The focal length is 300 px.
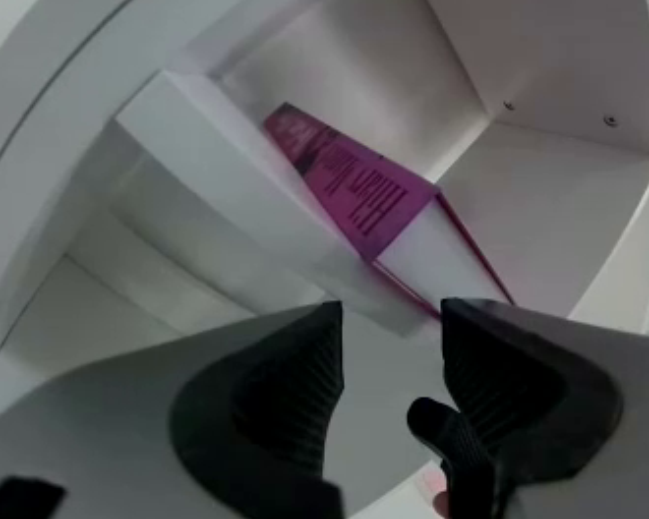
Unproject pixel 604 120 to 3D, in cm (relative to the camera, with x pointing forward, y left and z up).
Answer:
(16.9, -24.6, 10.5)

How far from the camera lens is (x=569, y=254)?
0.190m

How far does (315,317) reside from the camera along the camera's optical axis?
9.6 cm

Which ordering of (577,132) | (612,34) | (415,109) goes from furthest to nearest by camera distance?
(415,109) → (577,132) → (612,34)

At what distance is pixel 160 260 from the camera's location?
0.308m

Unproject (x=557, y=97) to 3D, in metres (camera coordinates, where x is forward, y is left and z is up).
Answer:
(0.193, -0.218, 0.140)

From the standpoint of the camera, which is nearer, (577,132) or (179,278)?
(577,132)

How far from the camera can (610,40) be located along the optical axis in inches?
4.15

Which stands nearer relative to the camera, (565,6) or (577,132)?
(565,6)

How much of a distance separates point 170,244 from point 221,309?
9.5cm

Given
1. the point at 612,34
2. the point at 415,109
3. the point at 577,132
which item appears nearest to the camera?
the point at 612,34

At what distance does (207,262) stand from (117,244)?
0.304 ft

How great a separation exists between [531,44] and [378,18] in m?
0.159

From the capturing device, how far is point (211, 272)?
0.335m

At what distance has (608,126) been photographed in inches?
6.69

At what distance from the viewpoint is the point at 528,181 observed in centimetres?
24.4

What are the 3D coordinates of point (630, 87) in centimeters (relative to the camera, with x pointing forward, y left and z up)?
(12.2, -22.7, 11.1)

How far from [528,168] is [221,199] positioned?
30.4 centimetres

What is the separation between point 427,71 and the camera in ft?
0.902

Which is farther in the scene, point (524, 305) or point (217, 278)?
point (217, 278)

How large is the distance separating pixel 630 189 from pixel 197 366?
300 millimetres

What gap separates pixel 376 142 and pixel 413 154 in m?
0.054

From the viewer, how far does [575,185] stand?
203 mm
